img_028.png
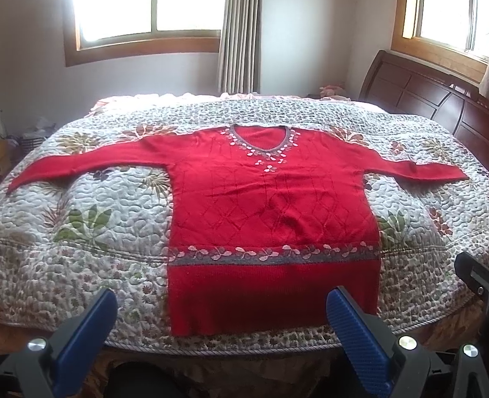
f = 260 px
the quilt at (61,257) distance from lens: 34 cm
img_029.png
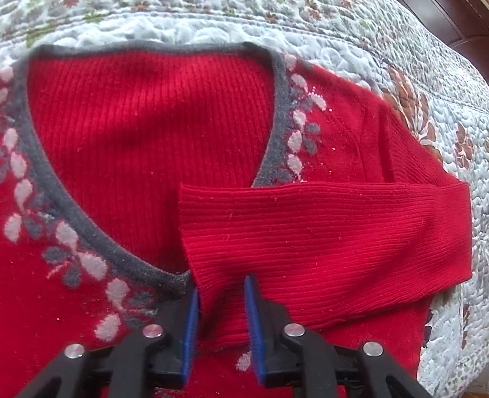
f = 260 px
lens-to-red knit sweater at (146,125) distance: 12 cm
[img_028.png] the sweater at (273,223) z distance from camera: 47 cm
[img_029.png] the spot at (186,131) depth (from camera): 13 cm
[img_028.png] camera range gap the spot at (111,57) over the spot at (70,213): 144 cm
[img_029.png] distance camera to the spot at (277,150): 15 cm
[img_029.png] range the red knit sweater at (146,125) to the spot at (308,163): 10 cm
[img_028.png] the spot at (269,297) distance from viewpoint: 38 cm
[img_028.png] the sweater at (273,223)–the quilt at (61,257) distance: 37 cm
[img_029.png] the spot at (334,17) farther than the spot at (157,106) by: 8 cm
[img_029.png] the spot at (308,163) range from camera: 16 cm
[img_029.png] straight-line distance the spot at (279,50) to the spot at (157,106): 10 cm
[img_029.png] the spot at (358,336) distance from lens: 15 cm
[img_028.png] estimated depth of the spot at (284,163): 61 cm
